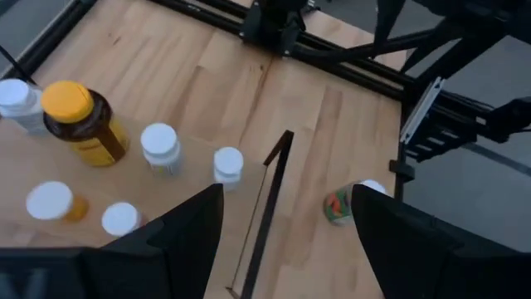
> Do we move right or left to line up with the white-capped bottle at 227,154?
Left.
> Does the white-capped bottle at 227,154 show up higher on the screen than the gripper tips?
Yes.
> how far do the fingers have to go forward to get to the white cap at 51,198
About 178 millimetres.
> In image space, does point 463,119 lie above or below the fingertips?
Above.
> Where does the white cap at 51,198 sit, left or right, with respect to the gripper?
Left.
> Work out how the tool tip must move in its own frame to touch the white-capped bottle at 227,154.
65 millimetres to the left; 73 millimetres down; 246 millimetres forward.
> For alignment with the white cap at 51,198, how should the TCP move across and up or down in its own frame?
266 millimetres to the left; 102 millimetres down.
